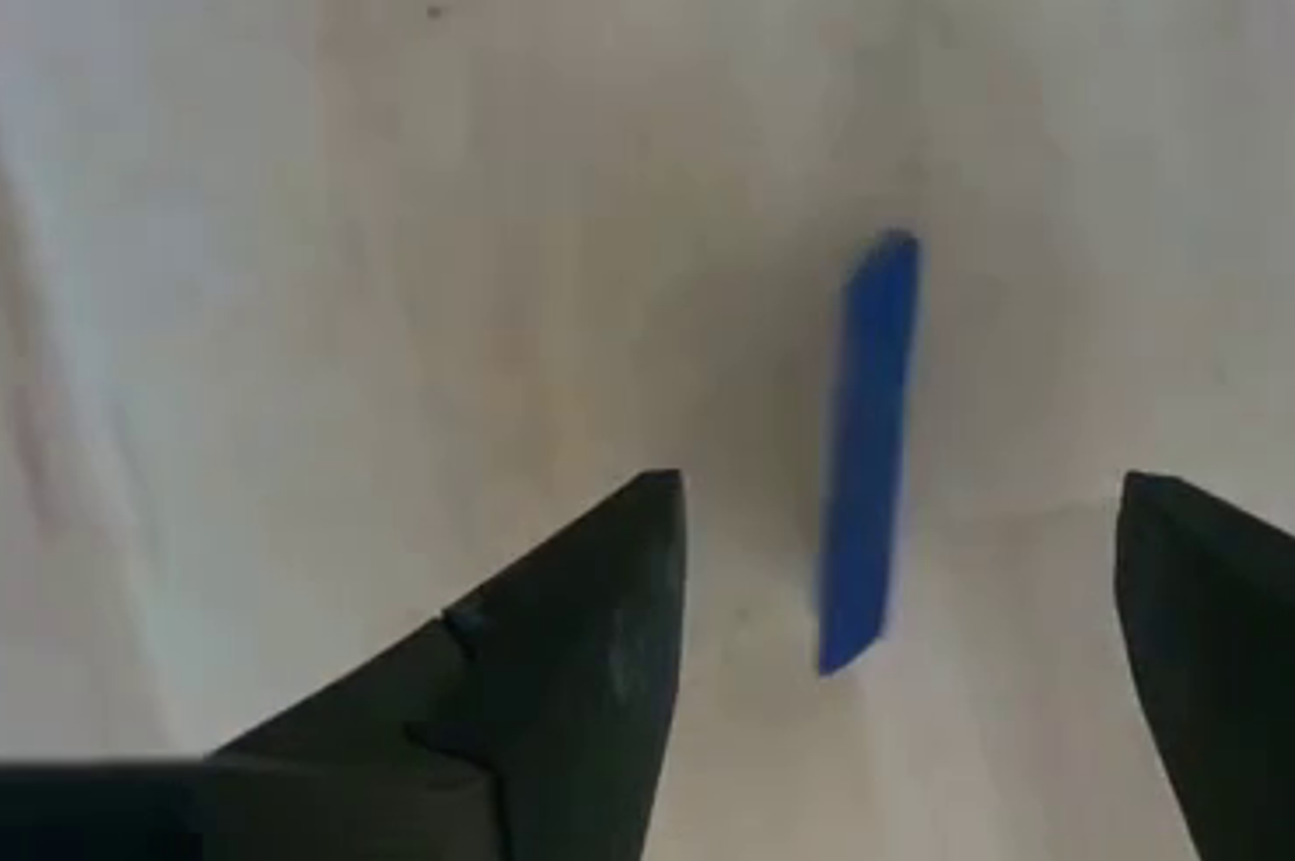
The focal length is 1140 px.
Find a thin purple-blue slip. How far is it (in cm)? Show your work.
Position in the image: (883, 278)
Opposite edges: (848, 661), (886, 236)
Size in the image = sqrt((886 - 848)^2 + (661 - 236)^2) = 427 px
True size ≈ 5.2 cm
Depth = focal length * true size / size in the image = 1140 * 5.2 / 427 = 13.9 cm
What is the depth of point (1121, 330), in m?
0.140
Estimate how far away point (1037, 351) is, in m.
0.140
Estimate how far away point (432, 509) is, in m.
0.144
